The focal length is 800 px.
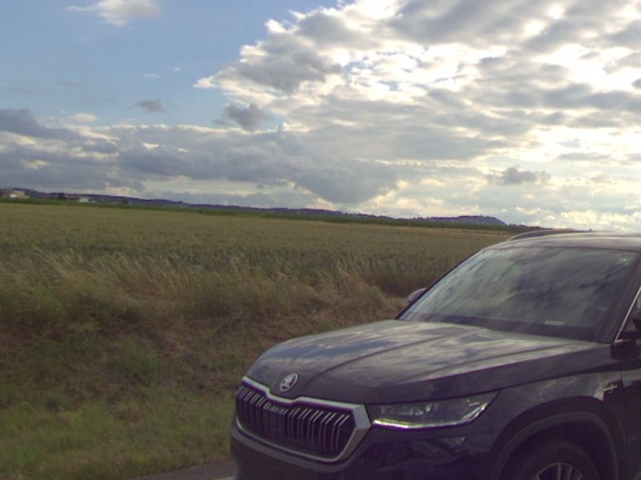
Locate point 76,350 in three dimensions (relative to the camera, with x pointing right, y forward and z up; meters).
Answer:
(-2.76, 9.63, -1.22)

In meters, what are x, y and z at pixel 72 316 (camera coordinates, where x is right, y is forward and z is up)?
(-2.96, 10.14, -0.89)

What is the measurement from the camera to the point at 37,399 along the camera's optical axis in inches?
342

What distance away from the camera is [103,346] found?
388 inches

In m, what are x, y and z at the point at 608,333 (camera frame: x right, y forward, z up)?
(1.39, 3.75, -0.43)

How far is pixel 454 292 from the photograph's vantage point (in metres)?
5.01

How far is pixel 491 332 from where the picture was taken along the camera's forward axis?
147 inches

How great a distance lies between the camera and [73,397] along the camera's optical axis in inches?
344

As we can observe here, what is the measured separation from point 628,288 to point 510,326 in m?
0.62

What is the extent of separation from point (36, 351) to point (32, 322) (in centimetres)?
57

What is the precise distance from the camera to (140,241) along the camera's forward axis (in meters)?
18.3

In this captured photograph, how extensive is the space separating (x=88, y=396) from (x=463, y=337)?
6160 millimetres

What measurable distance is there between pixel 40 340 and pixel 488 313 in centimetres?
661

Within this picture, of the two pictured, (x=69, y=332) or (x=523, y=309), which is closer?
(x=523, y=309)

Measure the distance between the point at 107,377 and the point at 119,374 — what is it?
13 cm

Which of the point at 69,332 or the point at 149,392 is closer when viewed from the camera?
the point at 149,392

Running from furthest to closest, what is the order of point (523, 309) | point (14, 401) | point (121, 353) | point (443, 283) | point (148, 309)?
1. point (148, 309)
2. point (121, 353)
3. point (14, 401)
4. point (523, 309)
5. point (443, 283)

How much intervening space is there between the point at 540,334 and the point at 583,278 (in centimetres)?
177

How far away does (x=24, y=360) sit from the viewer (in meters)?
9.22

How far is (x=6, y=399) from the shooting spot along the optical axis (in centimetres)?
854

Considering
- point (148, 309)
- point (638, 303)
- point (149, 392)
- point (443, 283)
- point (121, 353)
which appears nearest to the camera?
point (638, 303)

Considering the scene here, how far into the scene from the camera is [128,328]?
10.3 metres

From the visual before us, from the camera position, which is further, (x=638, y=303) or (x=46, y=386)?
(x=46, y=386)
